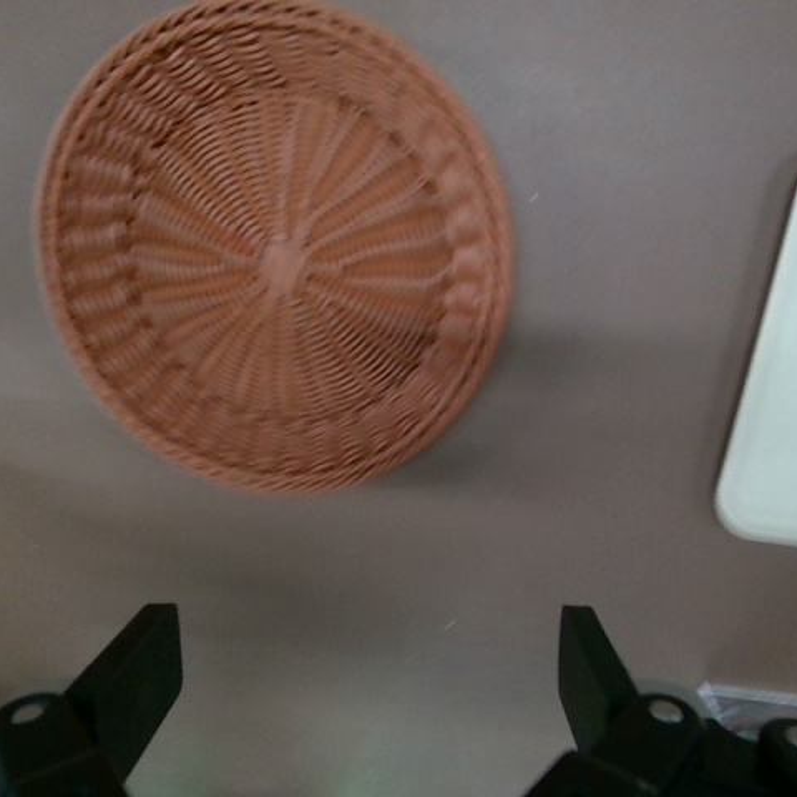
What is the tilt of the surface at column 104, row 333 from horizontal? 63°
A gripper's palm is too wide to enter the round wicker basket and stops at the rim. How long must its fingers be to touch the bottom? 4.6 centimeters
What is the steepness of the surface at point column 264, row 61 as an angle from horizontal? 59°
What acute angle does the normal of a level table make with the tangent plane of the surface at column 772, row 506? 88°
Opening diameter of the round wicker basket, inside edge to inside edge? 27.4 centimeters
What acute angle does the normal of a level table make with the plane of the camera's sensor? 71°
